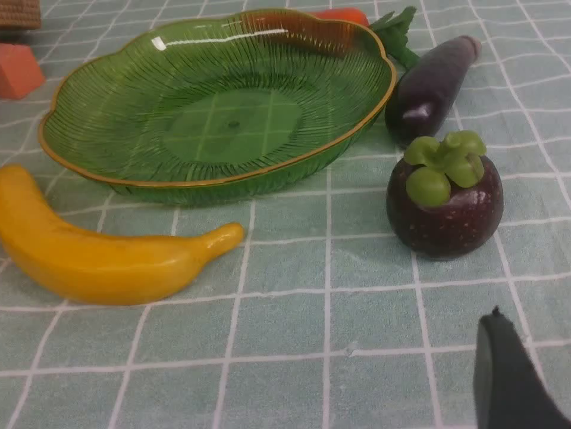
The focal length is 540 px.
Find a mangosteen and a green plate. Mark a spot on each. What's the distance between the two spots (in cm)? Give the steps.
Mangosteen: pixel (445, 203), depth ≈ 26.5 cm
Green plate: pixel (203, 192), depth ≈ 32.0 cm
Gap in the image plane ≈ 13.4 cm
Depth gap = 32.0 - 26.5 = 5.5 cm
Total distance = sqrt(gap in the image plane^2 + depth gap^2) = sqrt(13.4^2 + 5.5^2) = 14.5 cm
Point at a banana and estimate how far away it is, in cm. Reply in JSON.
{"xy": [97, 255], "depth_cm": 27.7}
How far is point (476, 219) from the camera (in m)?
0.270
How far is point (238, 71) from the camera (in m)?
0.474
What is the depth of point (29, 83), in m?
0.494
